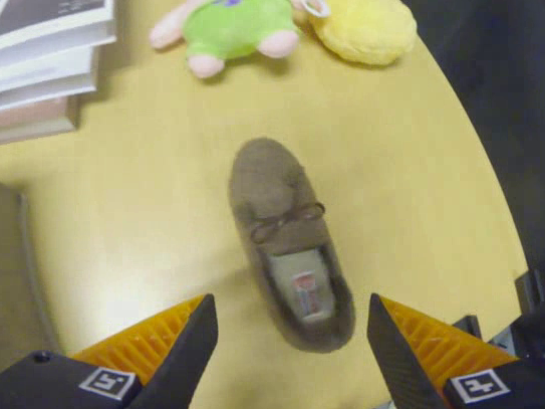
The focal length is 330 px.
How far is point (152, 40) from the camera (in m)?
0.369
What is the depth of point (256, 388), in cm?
26.5
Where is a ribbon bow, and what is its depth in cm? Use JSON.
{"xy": [310, 211], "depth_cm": 28.5}
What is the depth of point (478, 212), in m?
0.456
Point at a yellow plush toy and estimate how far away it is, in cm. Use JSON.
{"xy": [363, 32], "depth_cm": 42.7}
